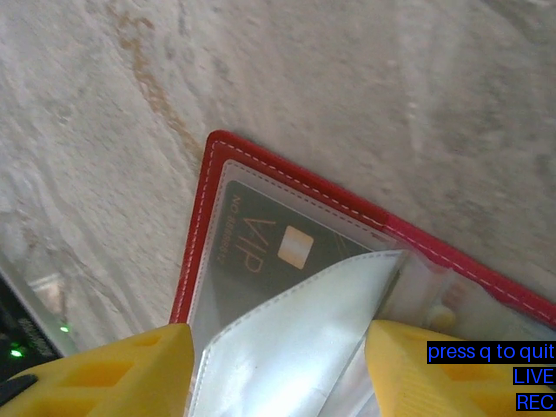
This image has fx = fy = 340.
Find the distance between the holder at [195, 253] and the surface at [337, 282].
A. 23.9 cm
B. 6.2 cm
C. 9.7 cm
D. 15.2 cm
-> B
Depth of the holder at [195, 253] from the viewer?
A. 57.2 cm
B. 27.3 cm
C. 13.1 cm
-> C
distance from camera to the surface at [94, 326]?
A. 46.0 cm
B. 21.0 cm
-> B
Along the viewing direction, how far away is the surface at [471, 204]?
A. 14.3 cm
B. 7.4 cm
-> B
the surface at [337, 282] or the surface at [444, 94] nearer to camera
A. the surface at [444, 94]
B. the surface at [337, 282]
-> A
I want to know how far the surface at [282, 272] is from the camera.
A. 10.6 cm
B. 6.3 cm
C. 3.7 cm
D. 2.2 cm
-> A
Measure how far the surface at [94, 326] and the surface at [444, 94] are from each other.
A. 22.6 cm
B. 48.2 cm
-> A
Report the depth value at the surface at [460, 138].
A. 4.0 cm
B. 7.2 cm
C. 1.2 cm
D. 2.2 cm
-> B
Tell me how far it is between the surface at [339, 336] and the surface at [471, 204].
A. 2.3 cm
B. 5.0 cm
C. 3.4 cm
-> B
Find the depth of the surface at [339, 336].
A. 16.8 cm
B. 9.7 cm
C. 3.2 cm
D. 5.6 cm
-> B
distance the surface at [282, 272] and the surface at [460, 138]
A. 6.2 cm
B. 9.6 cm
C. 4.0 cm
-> A
